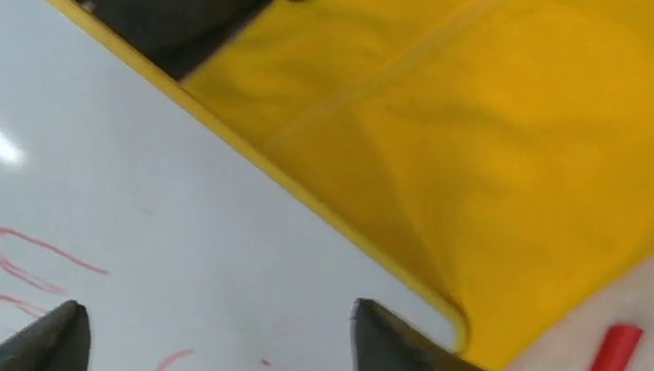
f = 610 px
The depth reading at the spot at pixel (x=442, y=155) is 325 mm.
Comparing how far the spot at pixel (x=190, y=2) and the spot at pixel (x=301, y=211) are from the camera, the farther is the spot at pixel (x=190, y=2).
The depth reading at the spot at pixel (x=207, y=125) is 240 mm.
